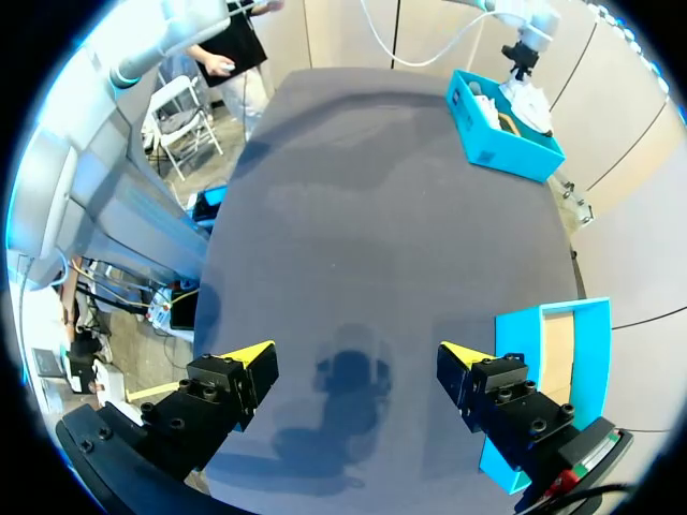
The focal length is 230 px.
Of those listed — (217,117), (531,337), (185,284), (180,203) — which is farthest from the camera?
(217,117)

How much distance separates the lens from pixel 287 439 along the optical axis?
1.079 ft

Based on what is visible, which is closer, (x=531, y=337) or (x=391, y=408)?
(x=531, y=337)

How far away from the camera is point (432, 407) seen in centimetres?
35.3

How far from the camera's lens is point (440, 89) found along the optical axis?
657 mm

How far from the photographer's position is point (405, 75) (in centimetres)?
68.5

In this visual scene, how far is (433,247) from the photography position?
44.9 cm

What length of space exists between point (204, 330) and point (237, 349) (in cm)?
9.4

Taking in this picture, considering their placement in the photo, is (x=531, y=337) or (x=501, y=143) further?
(x=501, y=143)

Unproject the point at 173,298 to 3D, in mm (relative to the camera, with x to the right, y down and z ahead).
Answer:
(-892, 169, 810)

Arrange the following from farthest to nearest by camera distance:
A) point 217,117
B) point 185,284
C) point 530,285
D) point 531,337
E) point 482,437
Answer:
point 217,117 > point 185,284 > point 530,285 > point 482,437 > point 531,337

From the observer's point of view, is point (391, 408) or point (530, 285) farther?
point (530, 285)

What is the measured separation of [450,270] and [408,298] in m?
0.107

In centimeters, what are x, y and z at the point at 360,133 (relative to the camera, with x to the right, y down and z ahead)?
(0.5, -36.0, 55.0)

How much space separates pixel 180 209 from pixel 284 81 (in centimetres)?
66.4

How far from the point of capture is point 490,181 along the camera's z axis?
0.508m

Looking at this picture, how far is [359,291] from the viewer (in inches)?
16.61

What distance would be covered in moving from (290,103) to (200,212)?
0.739m

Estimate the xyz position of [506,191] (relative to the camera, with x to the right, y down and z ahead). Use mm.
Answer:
(405, -199, 501)

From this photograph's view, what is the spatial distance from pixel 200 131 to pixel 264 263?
2.369 meters

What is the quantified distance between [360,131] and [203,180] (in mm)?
1612

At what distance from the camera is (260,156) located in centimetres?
52.9

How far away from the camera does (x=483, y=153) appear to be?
47.9 centimetres
